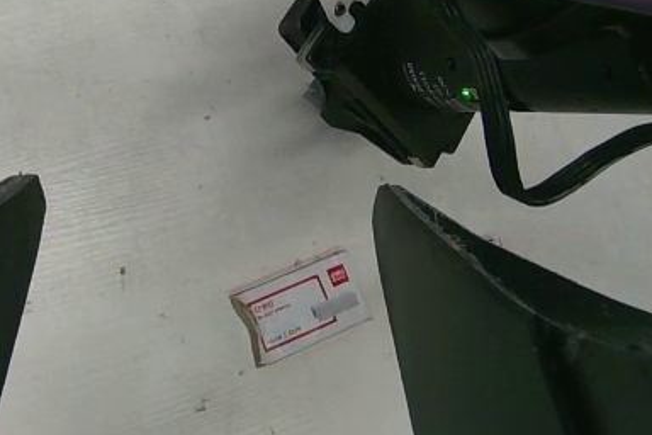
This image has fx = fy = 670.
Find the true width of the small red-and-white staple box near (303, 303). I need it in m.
0.04m
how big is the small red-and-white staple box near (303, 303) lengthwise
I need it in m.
0.06m
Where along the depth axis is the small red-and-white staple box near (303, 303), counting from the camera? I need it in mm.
354mm
